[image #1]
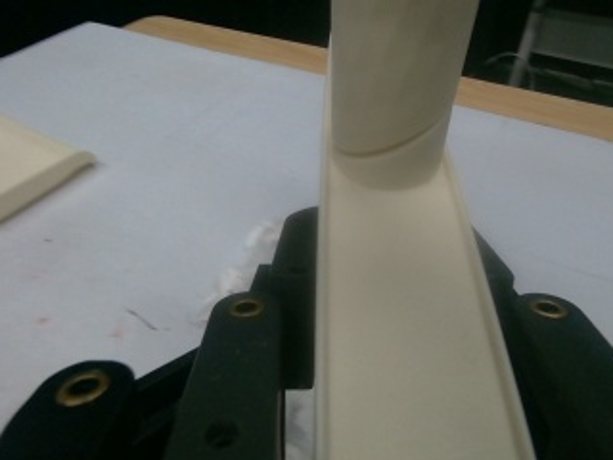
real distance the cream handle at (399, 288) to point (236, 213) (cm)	21.0
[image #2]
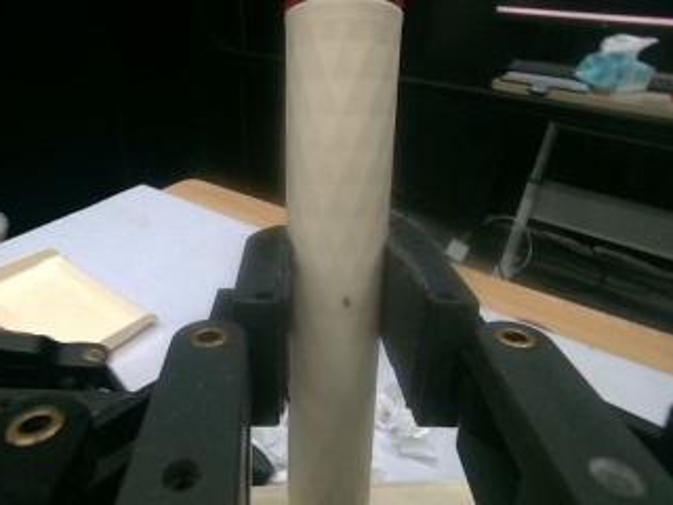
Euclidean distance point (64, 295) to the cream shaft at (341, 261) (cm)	42.3
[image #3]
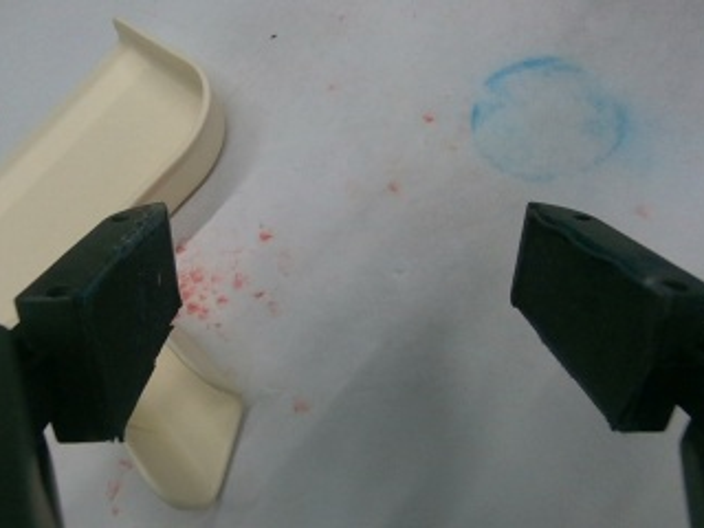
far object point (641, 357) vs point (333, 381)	point (333, 381)
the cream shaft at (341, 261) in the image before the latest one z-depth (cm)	9.2
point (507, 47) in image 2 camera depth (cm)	134.2
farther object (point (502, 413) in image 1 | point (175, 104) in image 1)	point (175, 104) in image 1
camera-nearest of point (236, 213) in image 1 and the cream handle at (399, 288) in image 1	cream handle at (399, 288) in image 1
